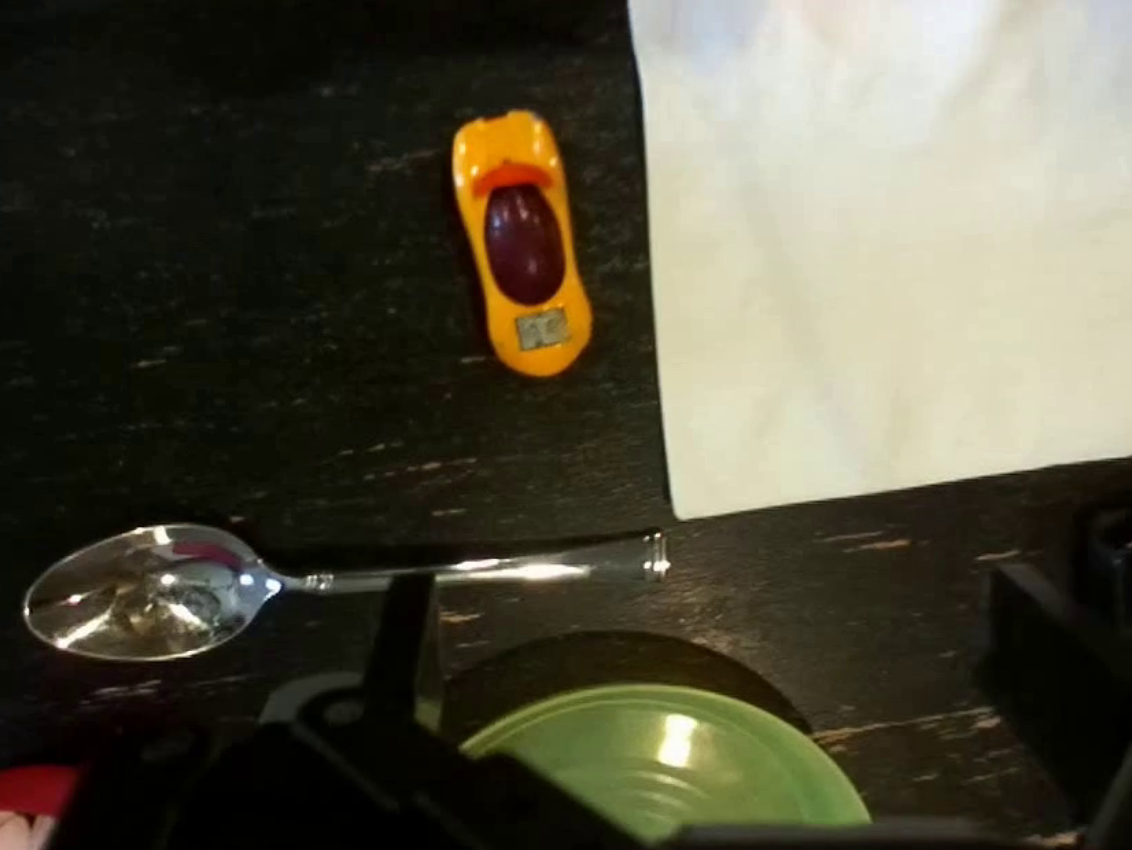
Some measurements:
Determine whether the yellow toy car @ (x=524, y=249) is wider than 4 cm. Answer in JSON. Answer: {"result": false}
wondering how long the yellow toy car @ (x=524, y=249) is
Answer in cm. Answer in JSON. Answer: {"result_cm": 7.4}
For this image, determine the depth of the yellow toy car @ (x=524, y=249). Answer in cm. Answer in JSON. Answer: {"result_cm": 28.4}
